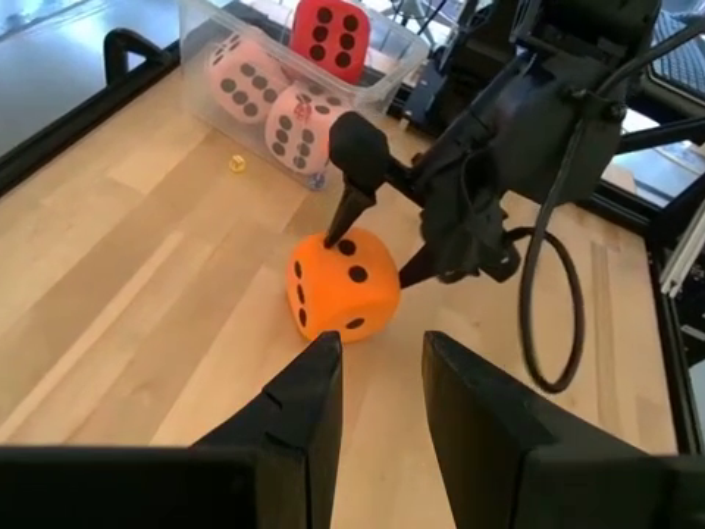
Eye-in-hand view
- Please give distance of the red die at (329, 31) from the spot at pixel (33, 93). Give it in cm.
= 174.4
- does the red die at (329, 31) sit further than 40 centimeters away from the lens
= yep
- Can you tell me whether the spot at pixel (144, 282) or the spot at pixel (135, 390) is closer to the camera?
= spot at pixel (135, 390)
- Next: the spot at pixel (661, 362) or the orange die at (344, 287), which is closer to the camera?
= orange die at (344, 287)
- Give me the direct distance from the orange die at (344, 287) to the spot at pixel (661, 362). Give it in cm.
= 44.1
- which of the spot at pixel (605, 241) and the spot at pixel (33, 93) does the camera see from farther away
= spot at pixel (33, 93)
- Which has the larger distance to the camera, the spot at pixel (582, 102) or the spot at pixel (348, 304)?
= spot at pixel (348, 304)
